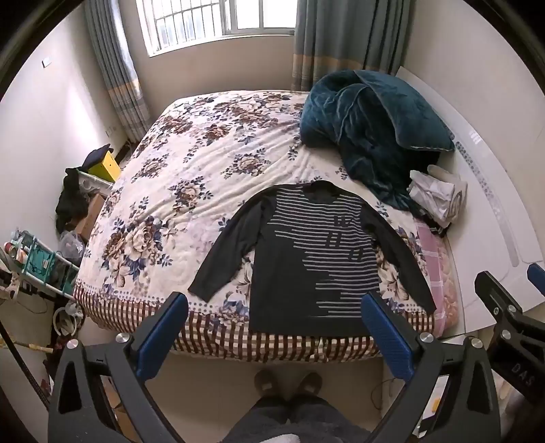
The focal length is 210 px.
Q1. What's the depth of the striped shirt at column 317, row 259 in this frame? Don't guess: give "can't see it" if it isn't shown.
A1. 715 millimetres.

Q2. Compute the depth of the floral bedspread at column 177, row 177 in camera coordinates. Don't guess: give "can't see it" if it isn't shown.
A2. 907 millimetres.

